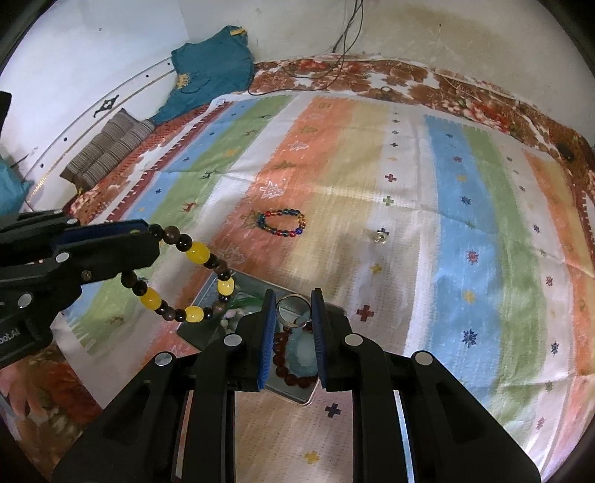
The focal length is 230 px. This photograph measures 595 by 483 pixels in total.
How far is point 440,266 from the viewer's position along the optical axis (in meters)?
0.256

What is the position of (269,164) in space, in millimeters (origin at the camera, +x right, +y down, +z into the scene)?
(-53, -150, 418)

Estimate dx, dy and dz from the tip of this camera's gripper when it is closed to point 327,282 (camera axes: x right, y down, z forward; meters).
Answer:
(0.036, 0.012, 0.145)

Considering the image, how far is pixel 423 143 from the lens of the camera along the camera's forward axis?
404mm

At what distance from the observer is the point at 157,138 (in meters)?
0.629

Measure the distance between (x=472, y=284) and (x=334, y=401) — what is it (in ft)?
0.738

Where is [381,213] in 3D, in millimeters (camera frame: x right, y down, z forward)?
(123, -44, 316)

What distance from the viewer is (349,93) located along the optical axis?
1.922ft

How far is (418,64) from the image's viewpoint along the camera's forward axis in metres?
0.576

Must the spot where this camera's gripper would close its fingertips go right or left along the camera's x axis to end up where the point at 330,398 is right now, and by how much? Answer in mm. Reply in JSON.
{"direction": "right", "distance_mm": 33}

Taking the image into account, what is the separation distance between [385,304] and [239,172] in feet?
1.126

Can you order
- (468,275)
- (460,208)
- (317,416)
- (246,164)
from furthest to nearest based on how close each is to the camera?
(246,164), (460,208), (468,275), (317,416)

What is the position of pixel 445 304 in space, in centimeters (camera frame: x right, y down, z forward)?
(18.0, 7.4, 22.9)

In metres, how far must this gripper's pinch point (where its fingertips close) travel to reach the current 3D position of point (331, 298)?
0.142

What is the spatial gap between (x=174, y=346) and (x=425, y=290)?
32.0 centimetres

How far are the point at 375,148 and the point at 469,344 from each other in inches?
14.81

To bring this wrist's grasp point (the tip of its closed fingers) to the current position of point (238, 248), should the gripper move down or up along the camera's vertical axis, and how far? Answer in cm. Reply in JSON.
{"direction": "up", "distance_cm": 3.0}

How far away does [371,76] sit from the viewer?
24.48 inches

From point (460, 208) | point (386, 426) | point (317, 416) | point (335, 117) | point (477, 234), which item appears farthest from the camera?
point (335, 117)

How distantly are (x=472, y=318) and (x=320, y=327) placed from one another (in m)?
0.246

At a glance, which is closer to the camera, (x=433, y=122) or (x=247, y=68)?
(x=433, y=122)

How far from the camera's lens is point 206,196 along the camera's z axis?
392 millimetres

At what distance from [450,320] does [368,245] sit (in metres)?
0.146

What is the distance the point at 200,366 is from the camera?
0.205ft

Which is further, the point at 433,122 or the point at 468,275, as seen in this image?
the point at 433,122

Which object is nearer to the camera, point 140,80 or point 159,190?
point 159,190

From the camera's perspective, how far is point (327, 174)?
14.88 inches
